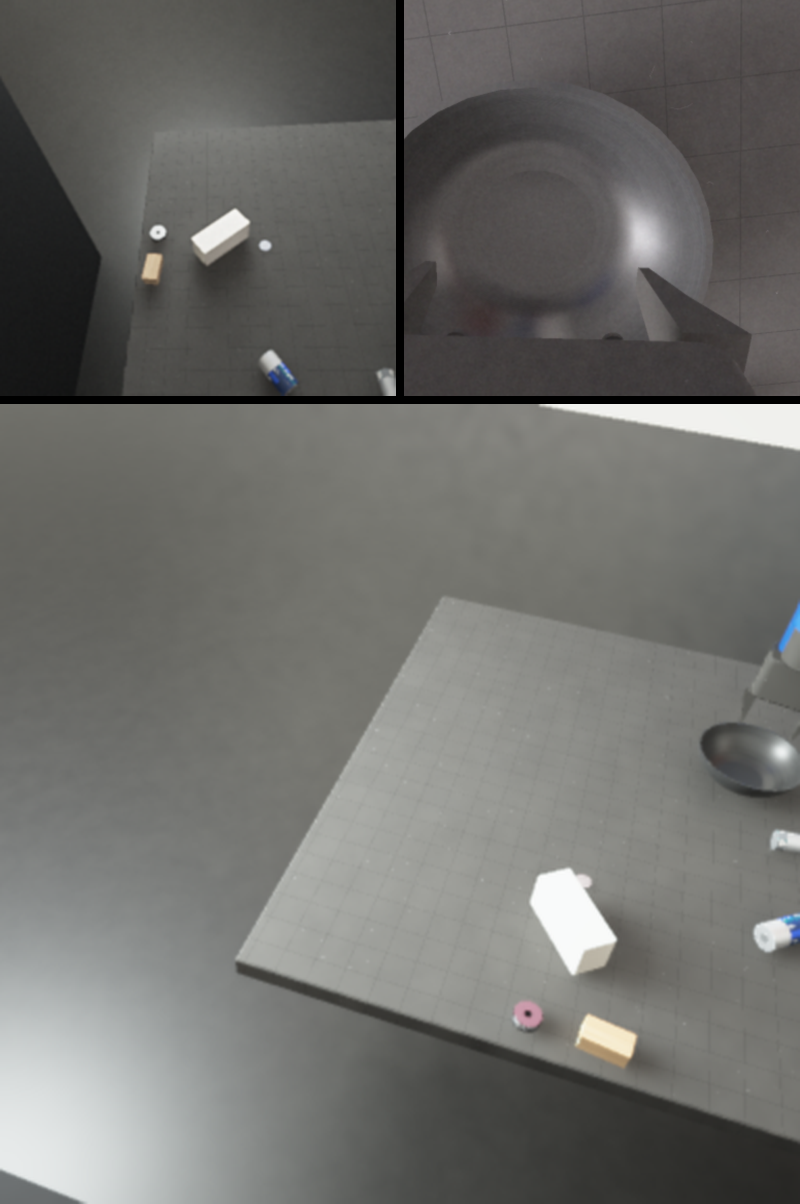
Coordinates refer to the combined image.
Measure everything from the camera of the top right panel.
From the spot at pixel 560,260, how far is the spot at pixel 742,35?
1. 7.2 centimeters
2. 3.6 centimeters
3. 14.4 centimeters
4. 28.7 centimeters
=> 3. 14.4 centimeters
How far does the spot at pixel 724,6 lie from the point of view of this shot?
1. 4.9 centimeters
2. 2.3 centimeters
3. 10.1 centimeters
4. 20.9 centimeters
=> 4. 20.9 centimeters
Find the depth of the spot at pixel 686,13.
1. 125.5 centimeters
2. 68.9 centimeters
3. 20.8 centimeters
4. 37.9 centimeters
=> 3. 20.8 centimeters
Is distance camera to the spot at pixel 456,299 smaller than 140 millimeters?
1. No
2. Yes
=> 1. No
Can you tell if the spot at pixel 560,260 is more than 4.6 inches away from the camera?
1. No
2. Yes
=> 2. Yes
